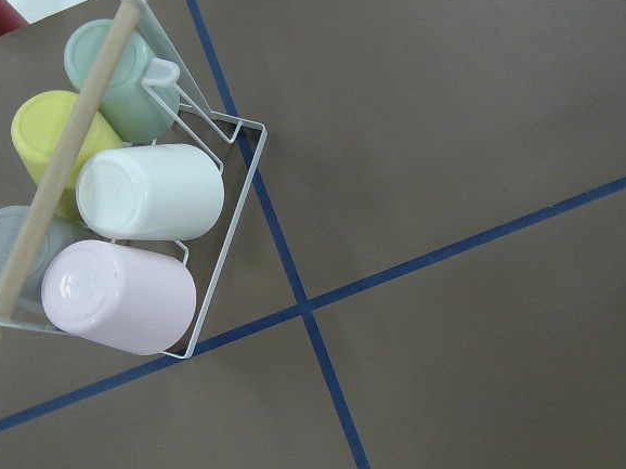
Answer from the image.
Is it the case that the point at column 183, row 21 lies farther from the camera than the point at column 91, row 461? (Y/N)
Y

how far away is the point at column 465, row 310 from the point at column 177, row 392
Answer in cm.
about 26.3 cm

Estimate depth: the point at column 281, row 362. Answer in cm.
about 44.1 cm

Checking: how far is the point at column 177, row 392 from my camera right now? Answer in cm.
about 44.4 cm

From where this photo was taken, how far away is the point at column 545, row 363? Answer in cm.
about 42.0 cm

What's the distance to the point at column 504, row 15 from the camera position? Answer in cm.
about 49.6 cm

